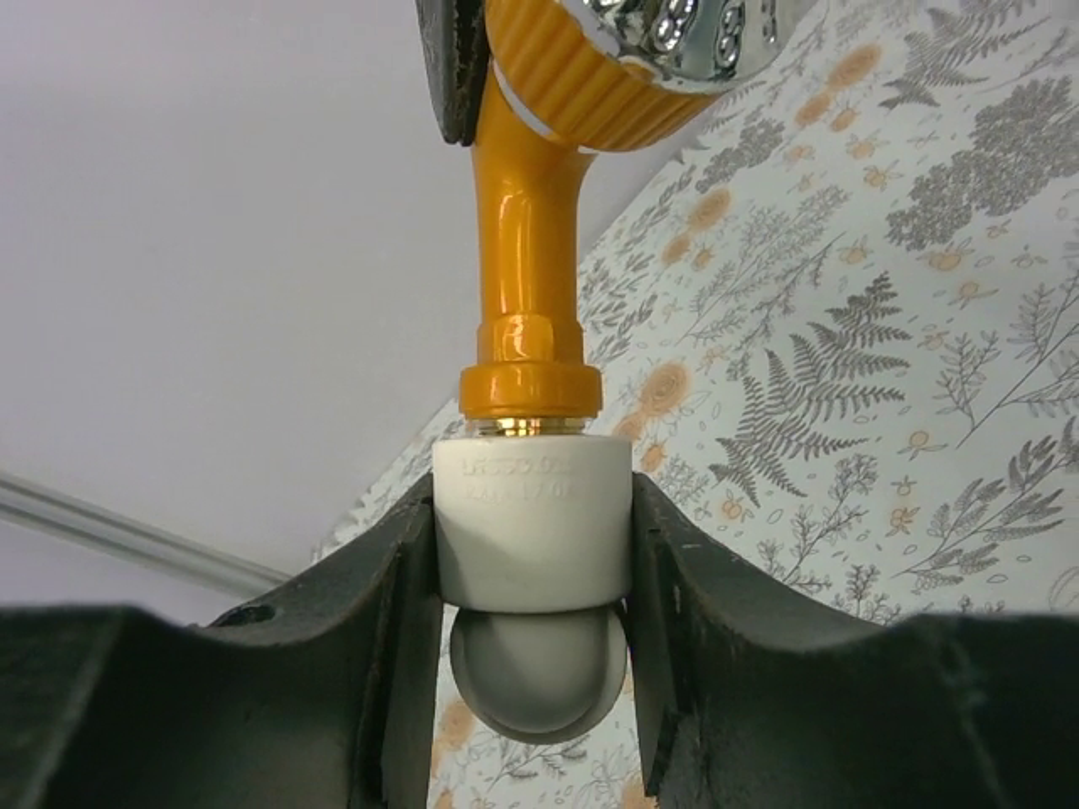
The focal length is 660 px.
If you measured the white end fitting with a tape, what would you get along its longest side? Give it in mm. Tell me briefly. 54 mm end to end.
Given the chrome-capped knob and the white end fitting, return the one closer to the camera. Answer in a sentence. The chrome-capped knob is closest.
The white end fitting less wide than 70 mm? yes
